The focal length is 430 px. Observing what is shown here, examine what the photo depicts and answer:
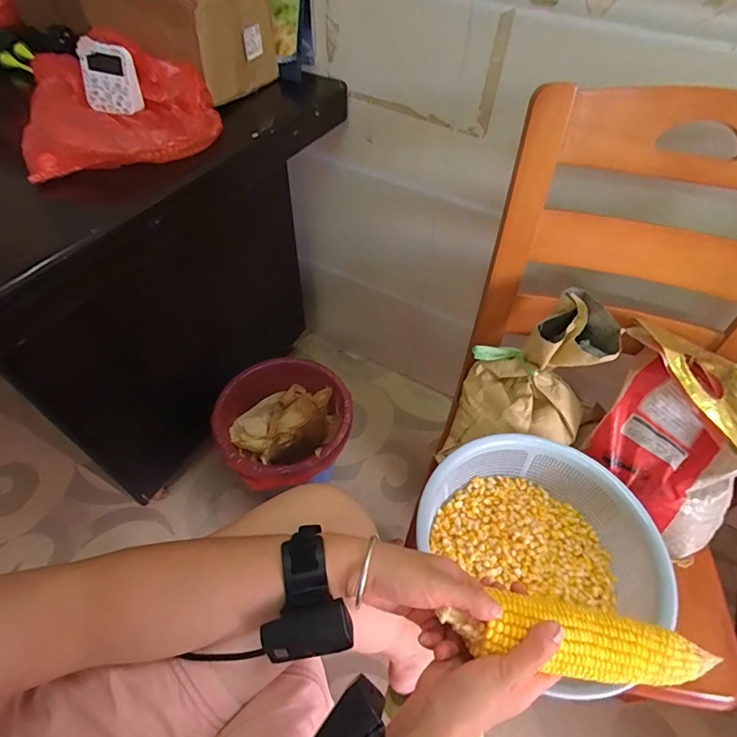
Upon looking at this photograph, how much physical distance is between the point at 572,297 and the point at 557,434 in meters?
0.203

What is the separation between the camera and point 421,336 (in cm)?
122.5

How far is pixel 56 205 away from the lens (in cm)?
102.5

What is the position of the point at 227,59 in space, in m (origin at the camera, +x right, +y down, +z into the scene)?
(-0.213, -0.468, 0.654)

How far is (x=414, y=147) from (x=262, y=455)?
2.189 ft

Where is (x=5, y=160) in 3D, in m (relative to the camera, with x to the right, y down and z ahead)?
(-0.783, -0.448, 0.933)

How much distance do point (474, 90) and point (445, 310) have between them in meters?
0.546

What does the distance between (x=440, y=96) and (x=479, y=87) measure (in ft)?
0.229

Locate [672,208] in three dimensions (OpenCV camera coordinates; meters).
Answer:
(0.478, -0.252, 0.681)

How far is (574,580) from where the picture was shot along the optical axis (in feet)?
1.802

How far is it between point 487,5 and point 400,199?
38.9cm

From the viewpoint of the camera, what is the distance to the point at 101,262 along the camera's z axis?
0.490 m

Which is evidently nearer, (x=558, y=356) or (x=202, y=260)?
(x=558, y=356)

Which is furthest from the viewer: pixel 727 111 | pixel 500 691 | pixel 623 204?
pixel 623 204

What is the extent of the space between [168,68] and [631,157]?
60.9 cm

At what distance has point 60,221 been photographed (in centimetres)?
105.5

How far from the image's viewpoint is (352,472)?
3.560ft

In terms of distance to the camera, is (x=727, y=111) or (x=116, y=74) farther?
(x=116, y=74)

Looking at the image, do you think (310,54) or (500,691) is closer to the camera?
(500,691)

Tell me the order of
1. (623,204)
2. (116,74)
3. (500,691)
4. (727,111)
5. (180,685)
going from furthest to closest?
(623,204) > (116,74) > (727,111) > (180,685) > (500,691)

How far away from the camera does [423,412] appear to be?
119.0 cm

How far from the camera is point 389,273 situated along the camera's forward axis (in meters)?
1.172

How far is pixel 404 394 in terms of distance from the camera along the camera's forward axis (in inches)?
48.01
